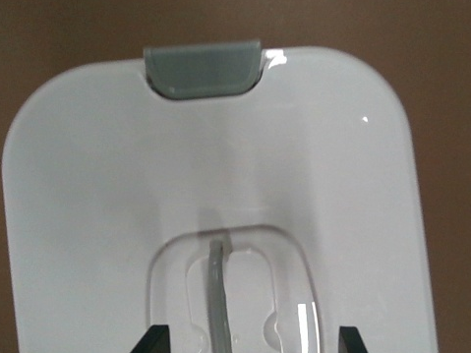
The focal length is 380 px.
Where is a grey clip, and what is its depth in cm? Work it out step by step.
Location: (201, 71)
Edge pixels: (147, 75), (260, 67)
Apparent size = √((260 - 147)² + (75 - 67)²) = 113 px
Physical size ≈ 6.3 cm
Depth = focal length × physical size / apparent size = 380 × 6.3 / 113 = 21.2 cm
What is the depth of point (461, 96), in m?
0.39
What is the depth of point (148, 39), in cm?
36.8
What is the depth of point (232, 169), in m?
0.22
